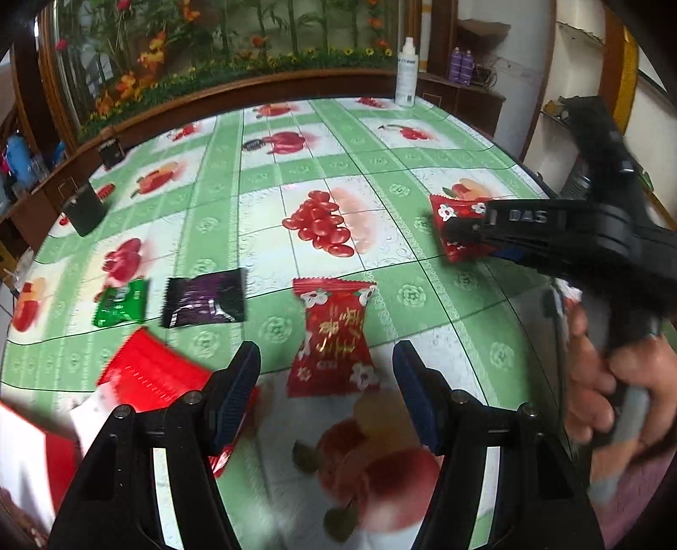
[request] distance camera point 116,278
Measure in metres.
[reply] ~0.197m
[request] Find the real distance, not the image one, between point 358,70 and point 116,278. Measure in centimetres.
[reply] ~127.6cm
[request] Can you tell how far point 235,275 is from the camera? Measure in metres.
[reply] ~0.187m
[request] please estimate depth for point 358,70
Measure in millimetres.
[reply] ~939mm
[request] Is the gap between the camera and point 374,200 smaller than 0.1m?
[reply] No
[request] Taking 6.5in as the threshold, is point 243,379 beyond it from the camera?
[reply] No
